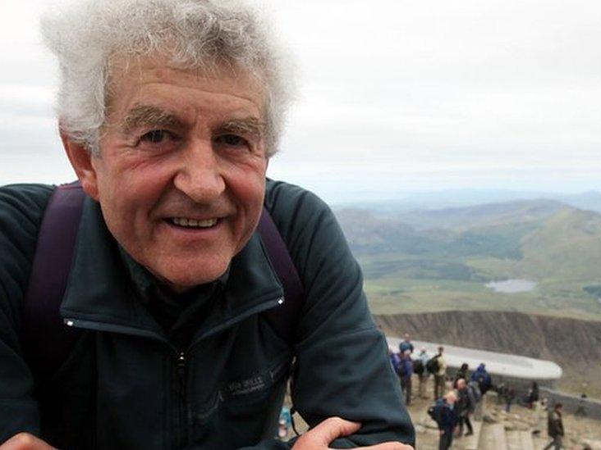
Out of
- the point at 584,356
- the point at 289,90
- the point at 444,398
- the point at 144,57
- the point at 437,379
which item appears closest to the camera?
the point at 144,57

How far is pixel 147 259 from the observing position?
5.00ft

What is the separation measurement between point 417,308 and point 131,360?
2740 inches

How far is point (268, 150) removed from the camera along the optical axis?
1.65 metres

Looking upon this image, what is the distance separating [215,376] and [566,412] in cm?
2084

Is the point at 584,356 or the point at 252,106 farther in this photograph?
the point at 584,356

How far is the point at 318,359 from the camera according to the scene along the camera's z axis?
5.94ft

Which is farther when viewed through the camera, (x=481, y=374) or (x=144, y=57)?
(x=481, y=374)

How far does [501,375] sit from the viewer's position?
19.8m

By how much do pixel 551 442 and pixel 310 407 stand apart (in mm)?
15021

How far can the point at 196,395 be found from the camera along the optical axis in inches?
64.0

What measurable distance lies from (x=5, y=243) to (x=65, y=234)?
17 cm

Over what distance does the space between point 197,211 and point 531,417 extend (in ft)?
59.5

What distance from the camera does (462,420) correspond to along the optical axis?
44.5 ft

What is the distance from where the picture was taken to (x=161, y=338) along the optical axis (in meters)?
1.53

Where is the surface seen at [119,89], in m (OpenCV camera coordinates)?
(-0.49, -0.36, 1.42)

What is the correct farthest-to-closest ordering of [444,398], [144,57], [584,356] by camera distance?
[584,356], [444,398], [144,57]

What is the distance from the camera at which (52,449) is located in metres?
1.45

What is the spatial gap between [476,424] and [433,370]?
1756mm

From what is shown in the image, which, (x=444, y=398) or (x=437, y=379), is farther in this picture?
(x=437, y=379)

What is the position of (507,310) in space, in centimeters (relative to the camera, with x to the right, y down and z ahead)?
(1971, 814, 5256)

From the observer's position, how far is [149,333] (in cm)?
151

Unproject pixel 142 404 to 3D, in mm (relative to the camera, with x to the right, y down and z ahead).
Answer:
(-462, 525, 1546)
